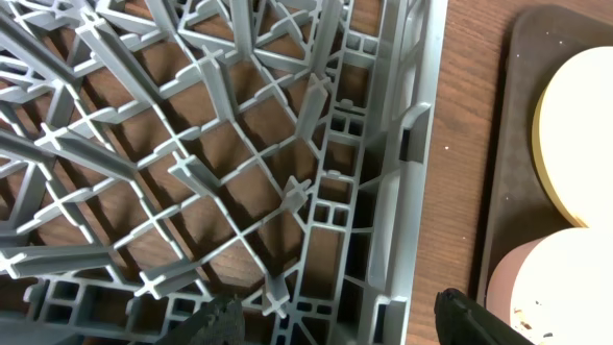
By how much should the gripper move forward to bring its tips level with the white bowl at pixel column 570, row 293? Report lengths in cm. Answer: 12.6 cm in the pointing direction.
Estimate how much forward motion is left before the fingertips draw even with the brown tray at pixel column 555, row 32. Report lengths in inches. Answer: Approximately 11.0 in.
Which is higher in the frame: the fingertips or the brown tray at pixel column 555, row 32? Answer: The brown tray at pixel column 555, row 32 is higher in the frame.
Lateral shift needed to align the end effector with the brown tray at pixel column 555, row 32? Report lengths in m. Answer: Approximately 0.207 m right.
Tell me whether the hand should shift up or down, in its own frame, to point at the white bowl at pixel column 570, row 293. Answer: The gripper should go down.
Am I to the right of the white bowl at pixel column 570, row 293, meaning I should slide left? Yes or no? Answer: No
